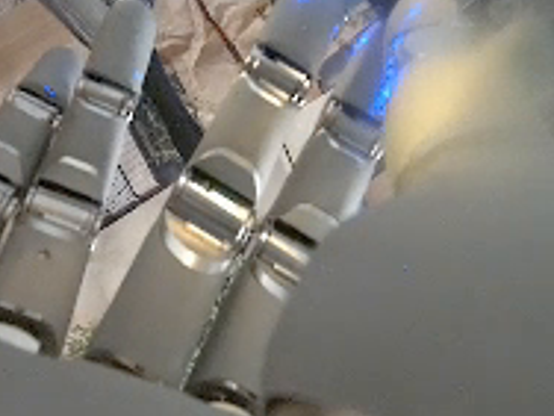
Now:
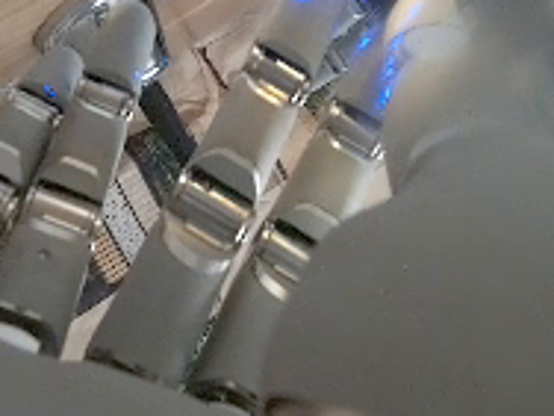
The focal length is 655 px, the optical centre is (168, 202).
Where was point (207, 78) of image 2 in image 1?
[193, 10]
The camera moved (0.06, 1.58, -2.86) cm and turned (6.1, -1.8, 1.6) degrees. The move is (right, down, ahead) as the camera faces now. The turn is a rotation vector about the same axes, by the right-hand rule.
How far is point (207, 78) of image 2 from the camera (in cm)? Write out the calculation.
In image 1: (193, 10)
Lens distortion: small, but non-square pixels can throw off triangulation
Estimated depth ≈ 76.4 cm
